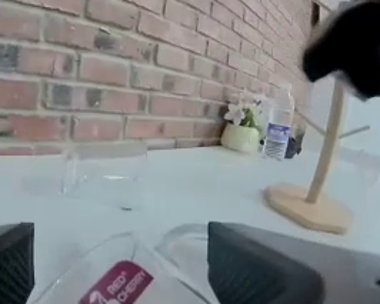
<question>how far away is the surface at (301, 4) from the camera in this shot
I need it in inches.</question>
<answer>45.7</answer>
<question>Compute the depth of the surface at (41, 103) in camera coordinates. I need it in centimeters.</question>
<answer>30.4</answer>
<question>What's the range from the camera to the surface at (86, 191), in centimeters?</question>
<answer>26.5</answer>
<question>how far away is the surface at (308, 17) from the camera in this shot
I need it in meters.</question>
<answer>1.345</answer>
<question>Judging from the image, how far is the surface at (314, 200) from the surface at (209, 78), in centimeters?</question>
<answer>42.8</answer>
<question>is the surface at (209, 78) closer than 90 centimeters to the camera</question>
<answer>yes</answer>
